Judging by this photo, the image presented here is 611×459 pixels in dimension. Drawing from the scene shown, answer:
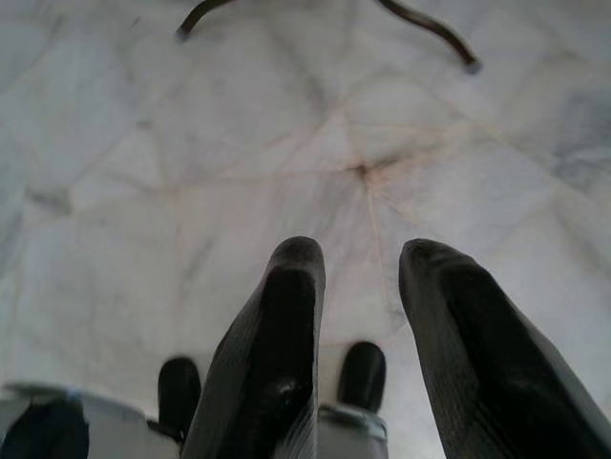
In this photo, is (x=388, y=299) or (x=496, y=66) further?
(x=496, y=66)

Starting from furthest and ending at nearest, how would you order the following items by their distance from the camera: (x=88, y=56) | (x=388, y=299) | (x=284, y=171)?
(x=88, y=56), (x=284, y=171), (x=388, y=299)

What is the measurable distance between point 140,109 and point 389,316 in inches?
26.80

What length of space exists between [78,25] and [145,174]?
438 mm

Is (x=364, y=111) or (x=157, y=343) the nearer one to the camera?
(x=157, y=343)

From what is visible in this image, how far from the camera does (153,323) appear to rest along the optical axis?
698 mm

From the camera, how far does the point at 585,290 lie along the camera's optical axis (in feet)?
2.158

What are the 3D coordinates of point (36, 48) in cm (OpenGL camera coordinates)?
(-63.4, 41.7, -91.3)

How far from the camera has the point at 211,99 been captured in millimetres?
847

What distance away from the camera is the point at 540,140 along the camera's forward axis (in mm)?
808

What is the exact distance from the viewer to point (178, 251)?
737 millimetres

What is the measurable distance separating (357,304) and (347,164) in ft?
0.886

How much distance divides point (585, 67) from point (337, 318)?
31.13 inches

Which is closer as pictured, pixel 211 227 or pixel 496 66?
pixel 211 227

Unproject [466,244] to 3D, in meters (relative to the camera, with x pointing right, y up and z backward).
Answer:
(0.291, -0.035, -0.693)

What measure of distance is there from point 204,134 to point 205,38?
0.245 meters

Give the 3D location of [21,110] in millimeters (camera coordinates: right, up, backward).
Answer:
(-643, 260, -875)

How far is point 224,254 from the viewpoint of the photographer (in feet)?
2.373

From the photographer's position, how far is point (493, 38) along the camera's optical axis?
0.873 metres

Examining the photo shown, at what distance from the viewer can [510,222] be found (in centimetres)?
71.0

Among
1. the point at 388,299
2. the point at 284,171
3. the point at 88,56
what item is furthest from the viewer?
the point at 88,56

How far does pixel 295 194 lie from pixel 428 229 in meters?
0.256

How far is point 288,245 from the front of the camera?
4.25 inches
